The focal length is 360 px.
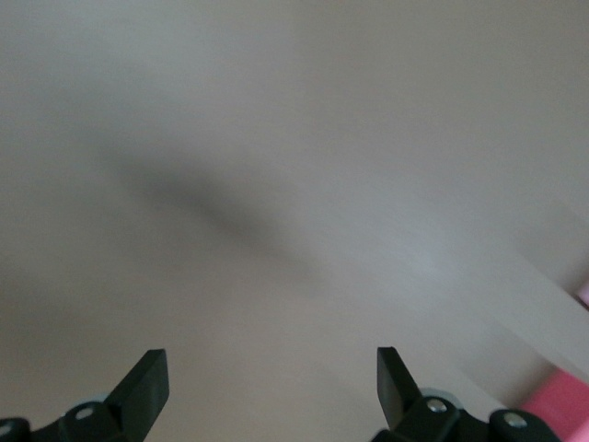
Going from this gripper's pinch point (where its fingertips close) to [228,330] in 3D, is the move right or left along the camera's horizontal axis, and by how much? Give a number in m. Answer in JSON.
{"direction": "left", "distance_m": 0.056}

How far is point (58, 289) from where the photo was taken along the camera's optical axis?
348 mm

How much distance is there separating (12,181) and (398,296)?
15.46 inches

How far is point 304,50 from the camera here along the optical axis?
0.335 m

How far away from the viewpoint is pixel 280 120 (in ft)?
1.111

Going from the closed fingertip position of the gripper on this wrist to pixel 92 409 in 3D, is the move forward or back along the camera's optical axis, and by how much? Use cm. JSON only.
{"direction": "back", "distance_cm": 6.0}

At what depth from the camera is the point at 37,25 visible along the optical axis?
1.098 ft

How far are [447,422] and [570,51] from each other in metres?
0.386

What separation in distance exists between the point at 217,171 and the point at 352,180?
130 millimetres

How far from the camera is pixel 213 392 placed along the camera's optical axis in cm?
35.4

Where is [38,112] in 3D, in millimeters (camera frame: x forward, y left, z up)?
(339, 248, 105)

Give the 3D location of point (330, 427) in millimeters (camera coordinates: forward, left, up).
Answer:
(356, -34, -206)

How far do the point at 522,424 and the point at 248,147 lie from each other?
297mm

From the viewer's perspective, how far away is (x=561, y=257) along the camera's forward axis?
0.345m

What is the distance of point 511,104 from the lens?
0.336 m

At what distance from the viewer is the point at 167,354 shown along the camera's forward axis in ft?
1.154

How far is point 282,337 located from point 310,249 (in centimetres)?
9.2

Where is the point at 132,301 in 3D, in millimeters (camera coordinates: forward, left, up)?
(349, 161, -78)

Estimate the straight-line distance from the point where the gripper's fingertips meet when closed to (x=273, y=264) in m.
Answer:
0.184

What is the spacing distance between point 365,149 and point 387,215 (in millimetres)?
67

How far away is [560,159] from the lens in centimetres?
33.9

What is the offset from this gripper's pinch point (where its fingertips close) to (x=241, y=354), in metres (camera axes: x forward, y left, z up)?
(0.188, 0.044, -0.071)
